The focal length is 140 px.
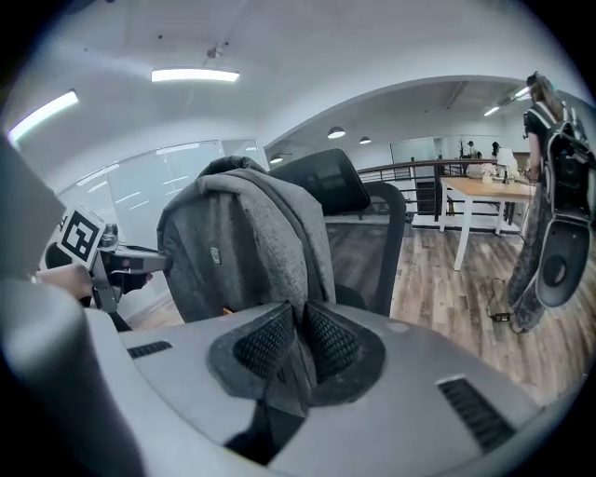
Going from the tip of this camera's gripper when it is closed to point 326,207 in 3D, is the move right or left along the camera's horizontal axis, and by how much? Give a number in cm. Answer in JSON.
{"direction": "right", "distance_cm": 7.6}

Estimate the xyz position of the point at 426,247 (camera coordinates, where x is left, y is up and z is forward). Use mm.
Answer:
(-1583, -168, 1428)

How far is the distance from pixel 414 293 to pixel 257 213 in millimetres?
1432

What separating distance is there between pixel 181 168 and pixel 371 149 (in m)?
6.411

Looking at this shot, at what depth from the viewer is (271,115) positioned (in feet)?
8.654

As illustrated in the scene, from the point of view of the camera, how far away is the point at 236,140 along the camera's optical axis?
2.678m

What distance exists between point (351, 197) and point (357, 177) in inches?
1.99

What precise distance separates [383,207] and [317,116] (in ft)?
9.598

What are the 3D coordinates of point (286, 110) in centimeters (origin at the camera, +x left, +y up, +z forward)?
(31.4, 262.6, 239.7)

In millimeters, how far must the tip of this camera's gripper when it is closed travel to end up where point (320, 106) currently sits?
3056

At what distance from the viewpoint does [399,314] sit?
867 millimetres

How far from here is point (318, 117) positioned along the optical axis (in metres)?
2.271

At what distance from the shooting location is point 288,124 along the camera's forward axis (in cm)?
257.2

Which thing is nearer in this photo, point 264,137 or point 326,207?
point 326,207

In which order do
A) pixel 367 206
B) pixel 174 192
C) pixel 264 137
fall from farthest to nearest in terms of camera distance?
pixel 264 137 > pixel 174 192 > pixel 367 206

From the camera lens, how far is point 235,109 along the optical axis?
97.28 inches

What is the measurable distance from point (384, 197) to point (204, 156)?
3.249 m

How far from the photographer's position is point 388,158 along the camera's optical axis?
191.89 inches

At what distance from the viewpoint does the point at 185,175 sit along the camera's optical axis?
206.1 cm

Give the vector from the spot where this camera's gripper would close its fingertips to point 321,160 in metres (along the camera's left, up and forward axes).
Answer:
(-0.060, 0.243, 0.230)

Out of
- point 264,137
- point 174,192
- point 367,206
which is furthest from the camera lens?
point 264,137

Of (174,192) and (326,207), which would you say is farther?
(174,192)

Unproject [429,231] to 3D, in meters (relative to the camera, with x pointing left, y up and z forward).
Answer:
(-1.959, 0.039, 1.695)

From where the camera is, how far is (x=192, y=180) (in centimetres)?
216.1

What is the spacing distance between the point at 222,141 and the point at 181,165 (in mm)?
1021
